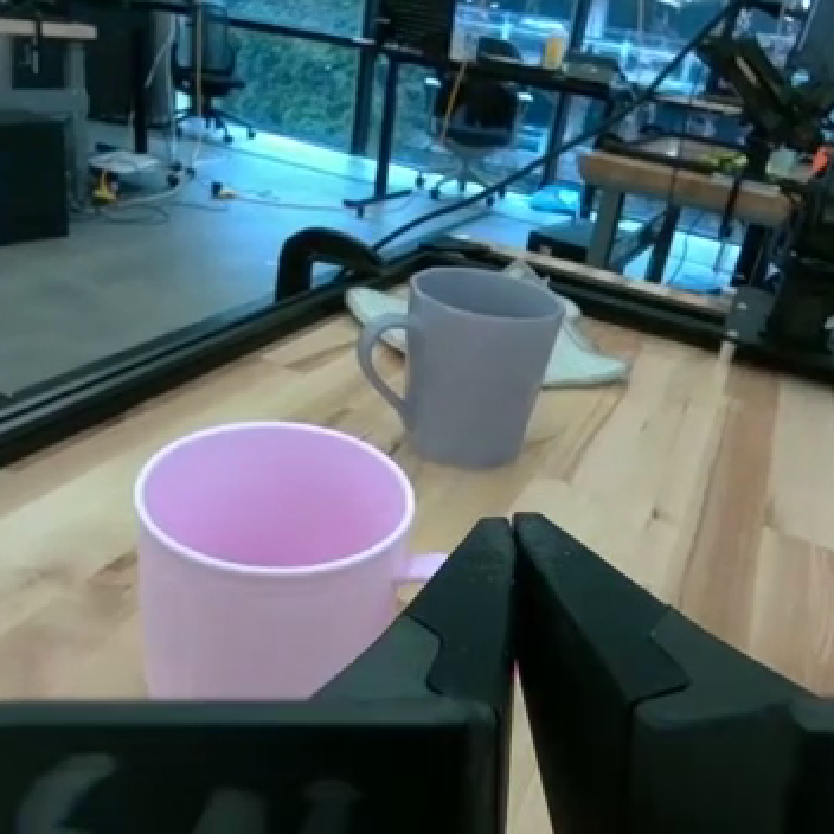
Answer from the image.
> If the lens is focused on the handle @ <394, 321>, should I tell the photographer to turn the focus farther or nearer to sharpen the pink mug @ <273, 501>?
Nearer.
> Does a rightward nudge carry the pink mug @ <273, 501> away from the centre or toward the centre of the image?
Toward the centre.
> Would it be wrong to say the gripper is to the left of the pink mug @ <273, 501> in the wrist camera image?
Yes.
> Were the two exactly the same model, which would appear bigger in this gripper's view, the pink mug @ <273, 501> or the handle @ <394, 321>?
The pink mug.
